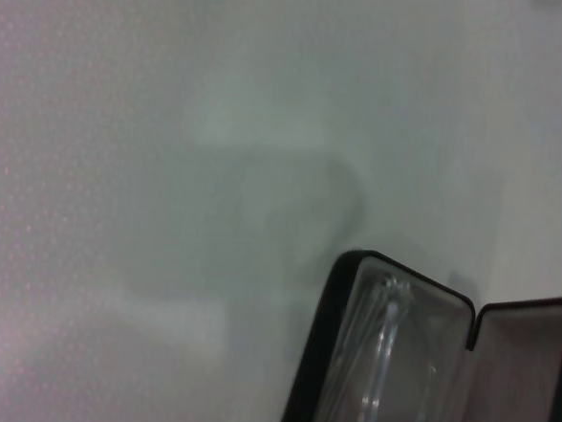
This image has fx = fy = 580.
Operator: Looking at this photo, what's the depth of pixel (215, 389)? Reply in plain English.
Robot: Depth: 18.5 cm.
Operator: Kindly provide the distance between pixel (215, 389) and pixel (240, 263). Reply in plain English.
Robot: About 4.1 cm.
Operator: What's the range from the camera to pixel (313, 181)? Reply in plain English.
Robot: The camera is 20.6 cm from pixel (313, 181).
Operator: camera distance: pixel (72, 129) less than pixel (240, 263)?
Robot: yep
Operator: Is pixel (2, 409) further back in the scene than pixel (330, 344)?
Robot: nope
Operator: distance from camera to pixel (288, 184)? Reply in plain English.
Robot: Depth: 20.0 cm.
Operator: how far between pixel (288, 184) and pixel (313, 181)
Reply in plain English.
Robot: 1.1 cm or so.
